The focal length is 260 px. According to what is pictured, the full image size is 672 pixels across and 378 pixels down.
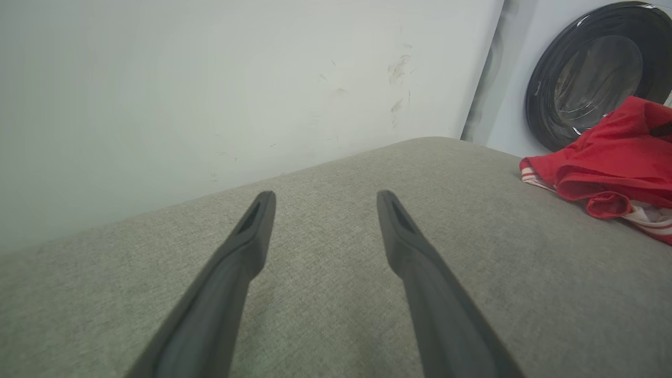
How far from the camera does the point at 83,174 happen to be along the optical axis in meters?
0.297

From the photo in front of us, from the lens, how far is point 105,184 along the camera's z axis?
31.6 centimetres

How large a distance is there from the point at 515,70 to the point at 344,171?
2.510ft

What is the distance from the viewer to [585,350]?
129mm

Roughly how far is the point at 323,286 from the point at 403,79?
605 mm

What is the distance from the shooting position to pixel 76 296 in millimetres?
133

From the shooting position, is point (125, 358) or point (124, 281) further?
point (124, 281)

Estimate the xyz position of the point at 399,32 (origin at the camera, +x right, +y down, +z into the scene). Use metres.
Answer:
(0.144, -0.332, 0.566)

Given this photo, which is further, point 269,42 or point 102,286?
point 269,42

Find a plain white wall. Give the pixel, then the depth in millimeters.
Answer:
(210, 94), 364 millimeters

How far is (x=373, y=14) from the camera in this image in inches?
19.91

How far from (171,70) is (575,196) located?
1.669 ft

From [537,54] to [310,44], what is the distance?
2.178 ft

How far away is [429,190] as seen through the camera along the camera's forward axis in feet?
0.913

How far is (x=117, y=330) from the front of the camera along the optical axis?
0.119m

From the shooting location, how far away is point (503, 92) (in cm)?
81.5

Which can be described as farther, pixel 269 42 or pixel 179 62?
pixel 269 42

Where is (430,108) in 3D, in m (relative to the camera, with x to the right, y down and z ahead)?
(0.283, -0.214, 0.753)

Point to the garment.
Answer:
(609,163)
